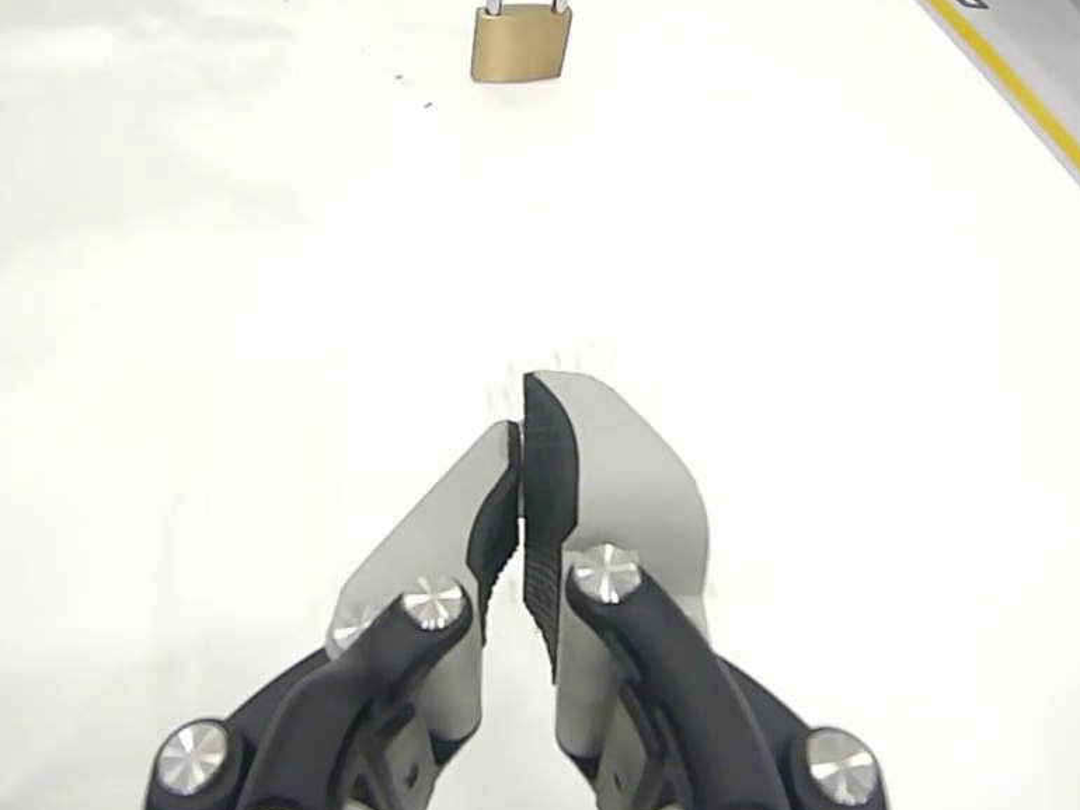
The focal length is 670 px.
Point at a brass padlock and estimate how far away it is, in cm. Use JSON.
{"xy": [522, 39], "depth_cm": 30.3}
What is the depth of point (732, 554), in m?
0.215
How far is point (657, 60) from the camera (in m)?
0.343
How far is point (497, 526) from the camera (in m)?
0.106
